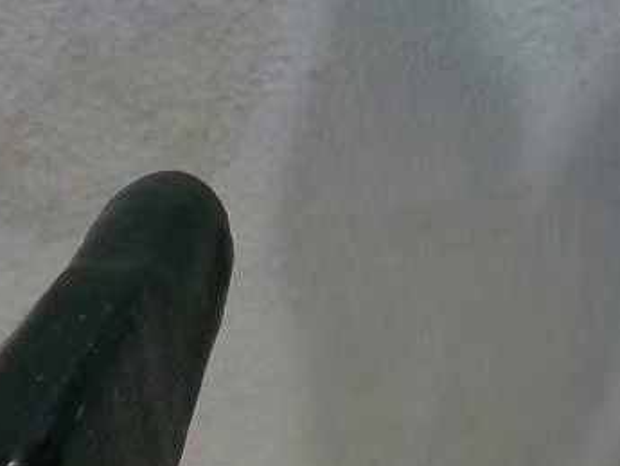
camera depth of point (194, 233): 9.5 centimetres
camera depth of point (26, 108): 16.4 centimetres
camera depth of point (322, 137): 17.5 centimetres
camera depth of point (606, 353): 22.8 centimetres
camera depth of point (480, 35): 16.3 centimetres
